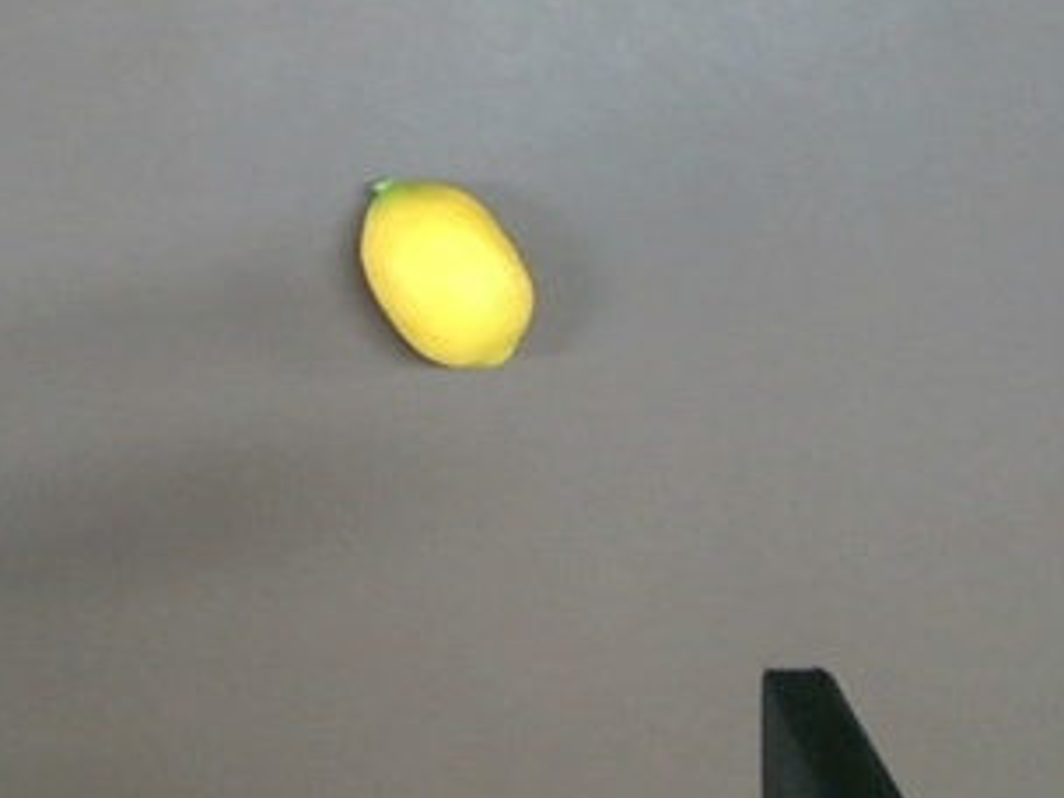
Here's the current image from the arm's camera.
[INFO] camera depth of the yellow lemon located at x=442, y=271: 56cm
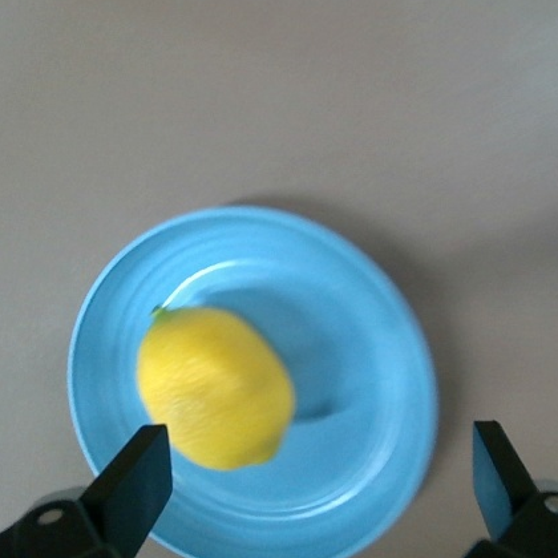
[INFO] camera depth of the lemon located at x=213, y=380: 23cm
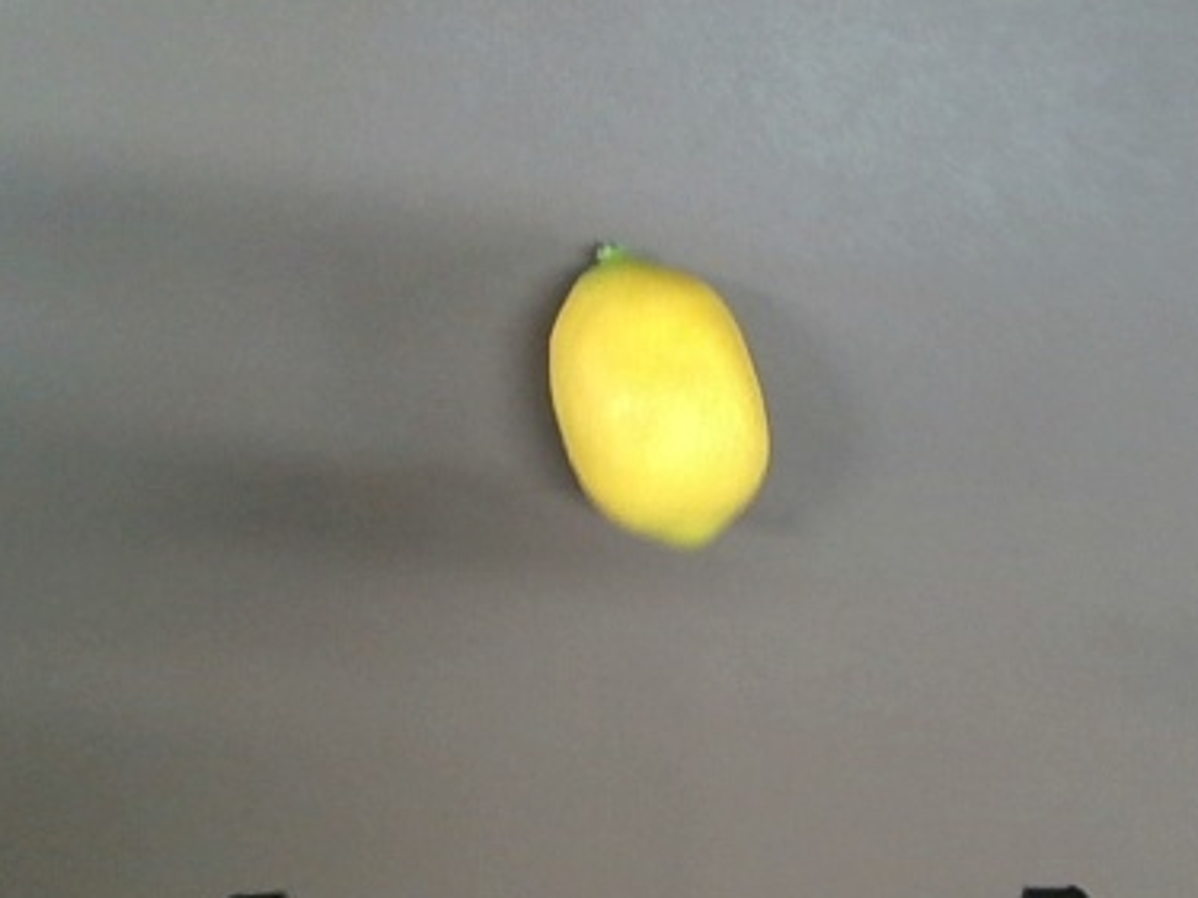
[INFO] camera depth of the lemon located at x=653, y=372: 34cm
